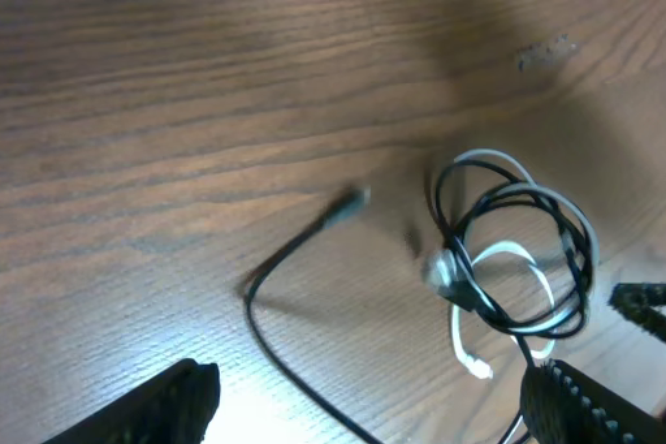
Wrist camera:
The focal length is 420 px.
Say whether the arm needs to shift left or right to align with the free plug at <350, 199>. left
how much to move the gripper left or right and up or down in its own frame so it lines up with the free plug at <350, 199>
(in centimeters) 1.5 cm left; 2.8 cm down
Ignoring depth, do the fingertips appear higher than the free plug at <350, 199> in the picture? no
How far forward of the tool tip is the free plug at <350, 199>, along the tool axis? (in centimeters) 18.6 cm
